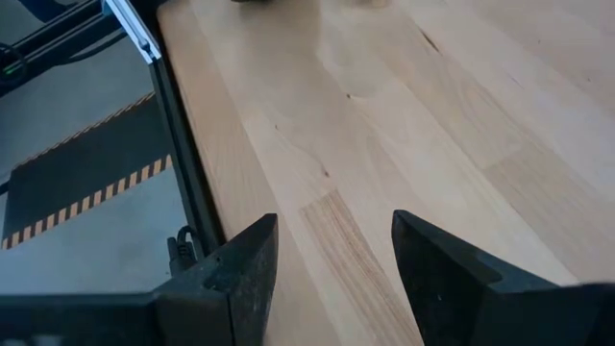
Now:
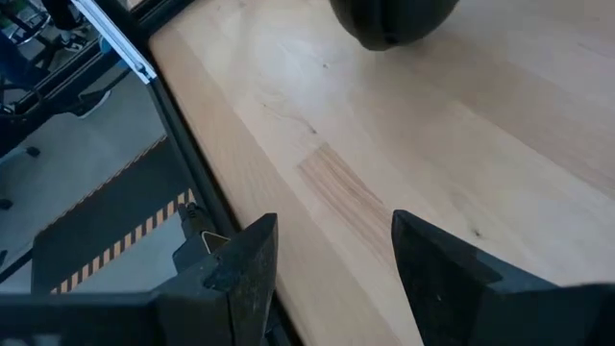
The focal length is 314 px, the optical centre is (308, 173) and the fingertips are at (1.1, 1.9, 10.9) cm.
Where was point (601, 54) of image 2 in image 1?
out of view
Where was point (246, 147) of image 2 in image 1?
[250, 172]
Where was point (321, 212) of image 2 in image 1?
[319, 269]
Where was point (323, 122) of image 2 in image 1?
[338, 165]
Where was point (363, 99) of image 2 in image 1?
[384, 149]
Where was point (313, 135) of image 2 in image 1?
[325, 177]
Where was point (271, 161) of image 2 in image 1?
[275, 196]
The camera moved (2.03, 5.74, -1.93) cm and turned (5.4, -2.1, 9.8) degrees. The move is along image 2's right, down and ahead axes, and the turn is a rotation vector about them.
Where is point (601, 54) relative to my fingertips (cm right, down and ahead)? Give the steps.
Same point in image 1: out of view, so can't triangulate
Depth by eye ~ 21.0 cm
Right of the camera ~ 19.8 cm
Down from the camera ~ -8.1 cm
Offset = (right, down, depth) - fingertips = (19.8, -8.1, 21.0) - (1.1, 1.9, 10.9) = (18.7, -10.0, 10.1) cm
Would the fingertips close on that exact spot? no
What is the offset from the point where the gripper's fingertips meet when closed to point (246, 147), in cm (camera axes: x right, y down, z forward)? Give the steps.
Same point in image 1: (250, 172)
Lens distortion: small
With the camera's turn undone = (250, 172) rotated by (-5.4, 2.1, -9.8) degrees = (265, 210)
Shift in y = 210 - 147 = 63 px
Pixels from centre = 210 - 173 = 37 px
Depth = (focal length * move down - pixels from centre * move ahead) / shift = (314 * 5.74 - 37 * (-1.93)) / 63 = (1802.36 - (-71.41)) / 63 = 1873.77 / 63 = 29.7 cm
Right of the camera = (x - centre x) * depth / focal length = (246 - 308) * 29.7 / 314 = -5.9 cm
Down from the camera = (y - centre y) * depth / focal length = (147 - 173) * 29.7 / 314 = -2.5 cm
Offset = (right, down, depth) - fingertips = (-5.9, -2.5, 29.7) - (1.1, 1.9, 10.9) = (-7.0, -4.4, 18.8) cm
Would the fingertips close on that exact spot? no
